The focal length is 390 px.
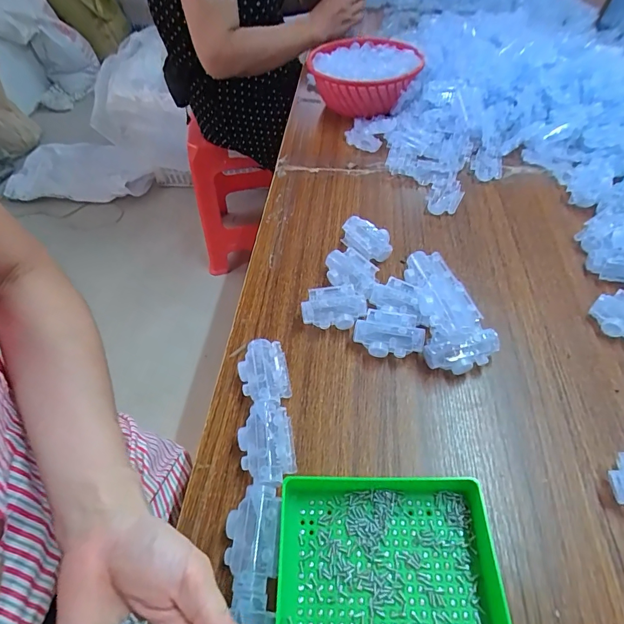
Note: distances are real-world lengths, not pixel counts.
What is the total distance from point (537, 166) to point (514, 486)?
465 mm

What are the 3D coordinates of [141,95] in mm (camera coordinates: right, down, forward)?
(-569, -721, 1307)

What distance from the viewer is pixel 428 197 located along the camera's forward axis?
1.776ft

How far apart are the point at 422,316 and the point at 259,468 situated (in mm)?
213

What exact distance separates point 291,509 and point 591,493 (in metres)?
0.243

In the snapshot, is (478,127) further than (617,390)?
Yes

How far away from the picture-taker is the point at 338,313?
16.40 inches

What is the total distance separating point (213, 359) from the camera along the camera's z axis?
5.170ft

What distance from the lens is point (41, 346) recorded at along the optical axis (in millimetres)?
285

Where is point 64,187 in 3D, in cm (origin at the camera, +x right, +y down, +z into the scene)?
(-103.8, -52.3, 164.3)

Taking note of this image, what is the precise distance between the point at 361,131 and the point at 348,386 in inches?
17.69

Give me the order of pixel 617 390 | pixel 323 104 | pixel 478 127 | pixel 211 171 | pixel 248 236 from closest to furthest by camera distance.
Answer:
pixel 617 390
pixel 478 127
pixel 323 104
pixel 211 171
pixel 248 236

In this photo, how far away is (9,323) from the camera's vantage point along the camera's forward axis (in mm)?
294

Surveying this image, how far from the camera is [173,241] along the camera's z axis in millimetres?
1645

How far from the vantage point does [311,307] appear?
16.61 inches

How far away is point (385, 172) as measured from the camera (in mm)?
584

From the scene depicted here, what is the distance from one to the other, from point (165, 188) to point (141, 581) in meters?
1.659

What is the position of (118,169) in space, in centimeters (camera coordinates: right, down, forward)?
(-76.5, -56.4, 155.0)

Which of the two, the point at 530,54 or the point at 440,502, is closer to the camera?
the point at 440,502

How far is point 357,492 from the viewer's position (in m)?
0.315

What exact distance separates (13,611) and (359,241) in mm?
445

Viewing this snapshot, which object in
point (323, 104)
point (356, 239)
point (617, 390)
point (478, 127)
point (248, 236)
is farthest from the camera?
point (248, 236)

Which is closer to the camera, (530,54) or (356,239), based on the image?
(356,239)
